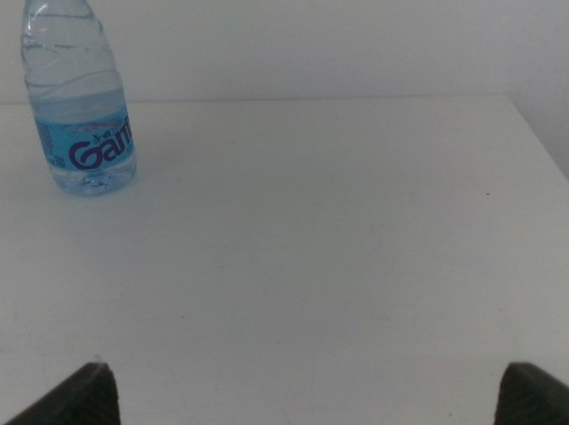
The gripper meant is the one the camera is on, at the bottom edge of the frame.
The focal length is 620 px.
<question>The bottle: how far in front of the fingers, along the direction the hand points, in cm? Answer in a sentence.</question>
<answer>The approach depth from the fingertips to the bottle is about 33.8cm.</answer>
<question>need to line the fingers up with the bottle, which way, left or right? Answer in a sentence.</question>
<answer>To bring the tool in line with the bottle, nudge it left.</answer>
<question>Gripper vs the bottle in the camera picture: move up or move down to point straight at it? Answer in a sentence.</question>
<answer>In the camera picture, the vertical way to aim at the bottle is up.</answer>
